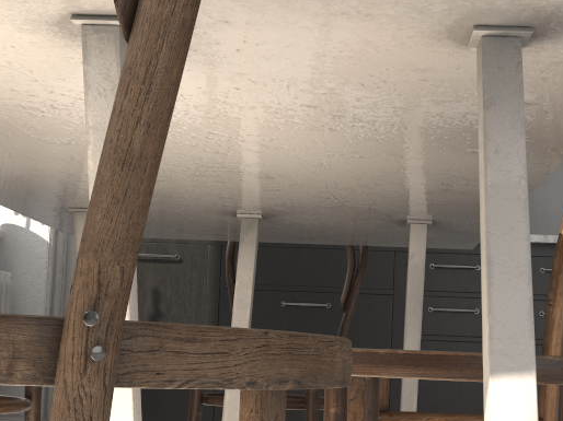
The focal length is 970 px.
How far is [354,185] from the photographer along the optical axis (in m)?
1.74

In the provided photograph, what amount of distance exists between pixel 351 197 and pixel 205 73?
0.80 meters

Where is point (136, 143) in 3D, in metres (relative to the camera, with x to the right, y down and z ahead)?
(-0.06, -0.03, 0.39)

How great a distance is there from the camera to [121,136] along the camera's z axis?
1.29 ft

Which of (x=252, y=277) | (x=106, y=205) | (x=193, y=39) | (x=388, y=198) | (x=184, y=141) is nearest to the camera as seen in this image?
(x=106, y=205)

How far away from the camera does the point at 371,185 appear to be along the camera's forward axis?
5.67 feet

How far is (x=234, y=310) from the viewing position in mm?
2042

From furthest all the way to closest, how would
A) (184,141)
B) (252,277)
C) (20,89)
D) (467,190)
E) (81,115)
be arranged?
1. (252,277)
2. (467,190)
3. (184,141)
4. (81,115)
5. (20,89)

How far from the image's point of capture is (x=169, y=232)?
8.28ft

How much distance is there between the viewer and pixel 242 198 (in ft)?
6.35

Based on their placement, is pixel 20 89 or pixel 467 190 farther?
pixel 467 190

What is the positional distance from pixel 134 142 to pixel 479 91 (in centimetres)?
58

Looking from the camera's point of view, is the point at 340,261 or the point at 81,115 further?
the point at 340,261

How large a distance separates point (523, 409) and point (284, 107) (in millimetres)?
602

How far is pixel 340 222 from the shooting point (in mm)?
2205

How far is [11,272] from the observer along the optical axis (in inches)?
171

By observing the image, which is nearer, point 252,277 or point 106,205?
point 106,205

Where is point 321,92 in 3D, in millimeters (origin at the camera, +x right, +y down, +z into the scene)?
(47, -138, 1153)

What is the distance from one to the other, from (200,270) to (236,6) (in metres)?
2.94

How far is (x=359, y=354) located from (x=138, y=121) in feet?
2.15

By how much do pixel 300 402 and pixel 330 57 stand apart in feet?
4.46

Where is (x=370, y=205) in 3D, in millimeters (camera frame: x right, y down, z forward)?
(178, -11, 1942)

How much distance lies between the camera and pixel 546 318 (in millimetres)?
1868
